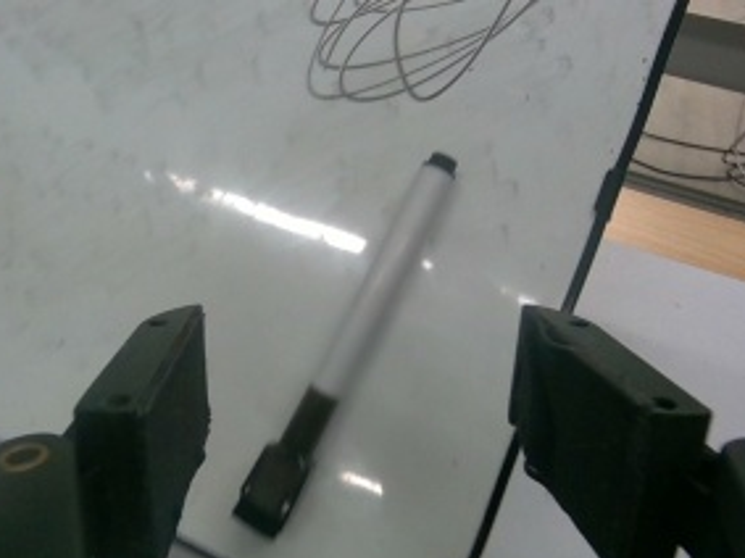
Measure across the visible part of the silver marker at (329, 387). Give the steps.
True size ≈ 12.5 cm
Opposite edges: (251, 528), (455, 163)
Size in the image = √((455 − 251)² + (528 − 163)²) = 418 px
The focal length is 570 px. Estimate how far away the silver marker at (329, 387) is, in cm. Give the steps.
Distance from the camera = focal length × true size ÷ size in the image = 570 × 12.5 ÷ 418 = 17.0 cm
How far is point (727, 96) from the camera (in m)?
1.821
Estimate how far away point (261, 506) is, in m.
0.165
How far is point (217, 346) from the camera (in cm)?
18.2
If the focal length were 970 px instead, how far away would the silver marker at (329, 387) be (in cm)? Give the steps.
Distance from the camera = focal length × true size ÷ size in the image = 970 × 12.5 ÷ 418 = 29.0 cm
